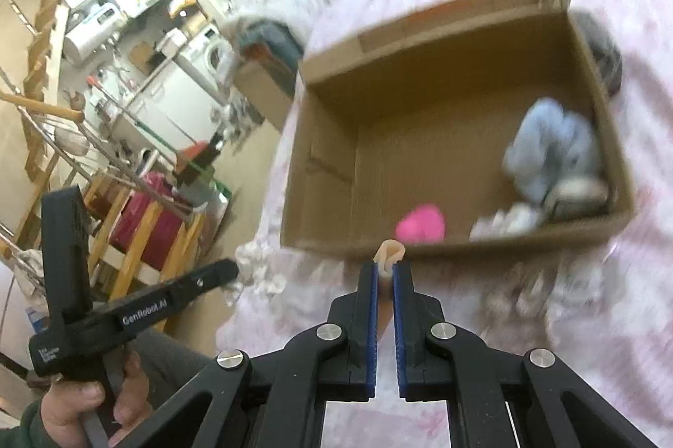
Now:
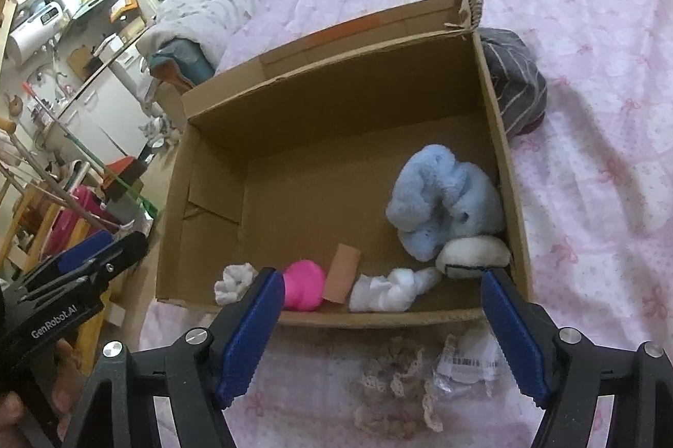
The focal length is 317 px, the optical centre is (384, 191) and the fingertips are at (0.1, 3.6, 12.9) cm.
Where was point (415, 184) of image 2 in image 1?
[534, 134]
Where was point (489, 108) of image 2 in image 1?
[588, 72]
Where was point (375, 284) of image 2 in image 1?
[496, 220]
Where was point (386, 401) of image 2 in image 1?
[511, 321]
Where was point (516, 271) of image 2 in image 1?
[618, 203]
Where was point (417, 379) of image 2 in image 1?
[538, 298]
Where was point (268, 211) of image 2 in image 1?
[383, 168]
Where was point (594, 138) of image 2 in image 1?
[664, 103]
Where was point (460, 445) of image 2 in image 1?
[573, 361]
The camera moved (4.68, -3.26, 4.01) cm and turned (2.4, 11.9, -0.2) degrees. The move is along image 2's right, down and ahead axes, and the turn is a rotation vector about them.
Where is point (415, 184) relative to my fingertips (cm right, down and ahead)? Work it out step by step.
Match in image 1: (534, 134)
Lens distortion: too large to triangulate
Estimated depth ≈ 20.8 cm
Right of the camera = (x - centre x) * depth / focal length = (415 - 384) * 20.8 / 317 = 2.0 cm
Down from the camera = (y - centre y) * depth / focal length = (184 - 191) * 20.8 / 317 = -0.5 cm
From the fingertips = (right, down, depth) - fingertips = (2.0, -0.5, 20.8) - (0.1, 3.6, 12.9) = (1.9, -4.1, 7.9) cm
Would the fingertips close on that exact spot? no
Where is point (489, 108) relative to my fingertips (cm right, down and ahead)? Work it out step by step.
Match in image 1: (588, 72)
Lens distortion: too large to triangulate
Estimated depth ≈ 18.5 cm
Right of the camera ≈ 6.6 cm
Down from the camera ≈ -5.2 cm
From the fingertips = (right, down, depth) - fingertips = (6.6, -5.2, 18.5) - (0.1, 3.6, 12.9) = (6.5, -8.8, 5.6) cm
Would the fingertips close on that exact spot? no
